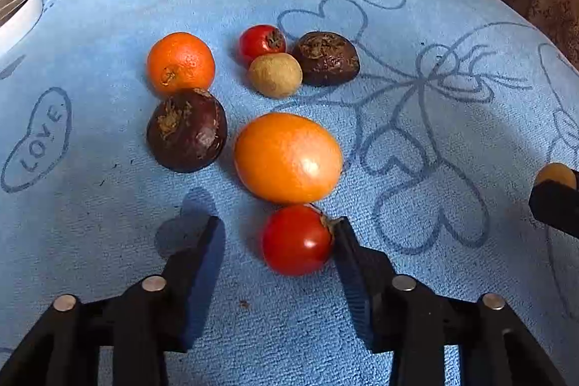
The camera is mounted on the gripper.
Width across the tomato, please. -> 1.0 inches wide.
What is the distance between the camera and the orange? -> Approximately 4.5 inches.
how far is the orange at pixel (287, 157) from the tomato at pixel (297, 239) in real life -> Around 1.2 inches.
